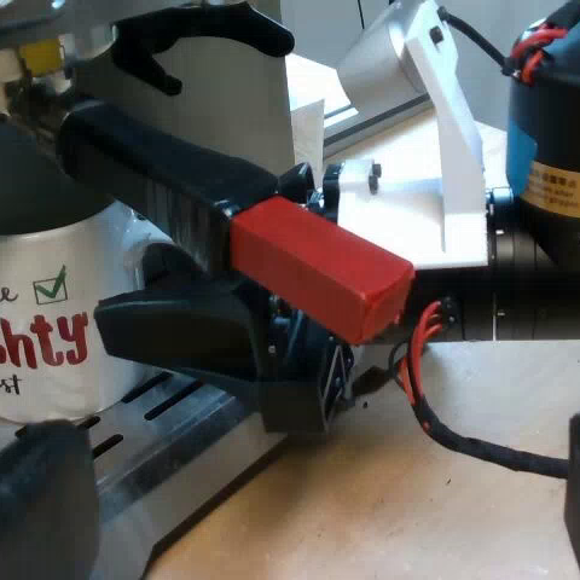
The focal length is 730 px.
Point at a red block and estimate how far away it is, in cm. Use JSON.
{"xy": [320, 266], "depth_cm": 17.6}
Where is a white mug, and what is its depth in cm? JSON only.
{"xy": [17, 315], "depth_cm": 27.2}
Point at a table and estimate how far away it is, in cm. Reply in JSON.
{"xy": [405, 521], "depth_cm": 35.0}
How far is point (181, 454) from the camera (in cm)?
30.9
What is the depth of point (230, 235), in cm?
19.1
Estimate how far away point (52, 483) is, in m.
0.104
